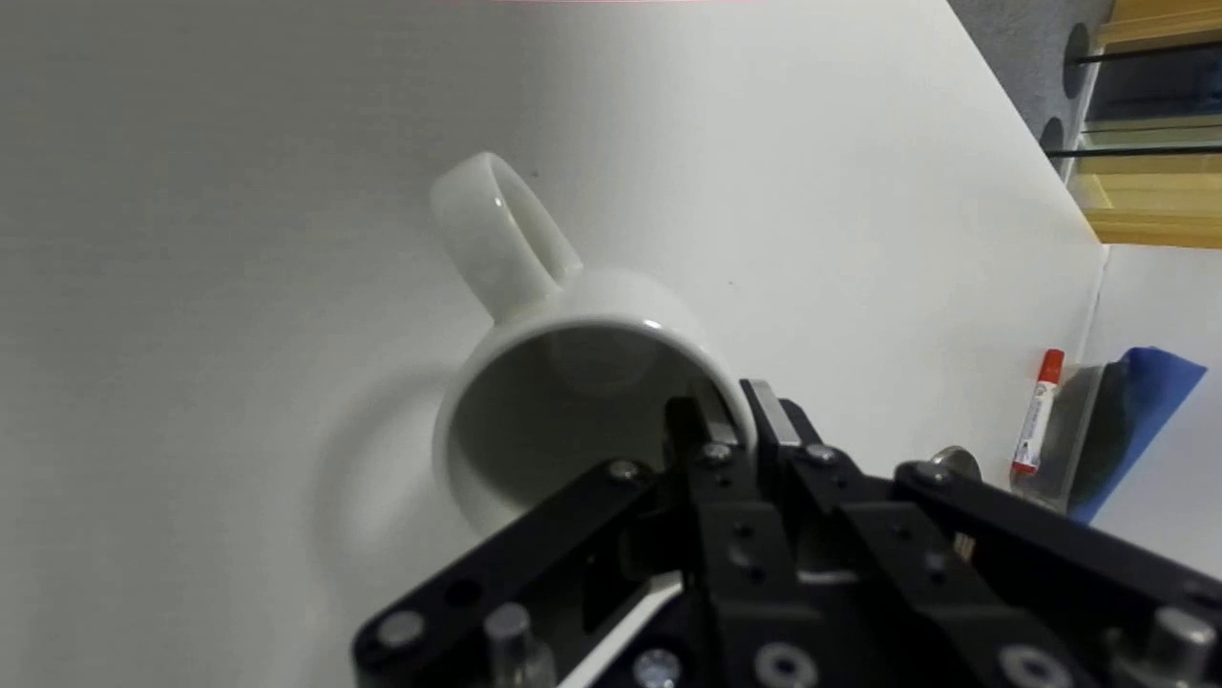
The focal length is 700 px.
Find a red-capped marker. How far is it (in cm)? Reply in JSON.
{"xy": [1038, 411], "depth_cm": 71.0}
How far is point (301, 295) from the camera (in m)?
0.21
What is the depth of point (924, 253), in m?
0.48
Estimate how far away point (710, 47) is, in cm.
31.0
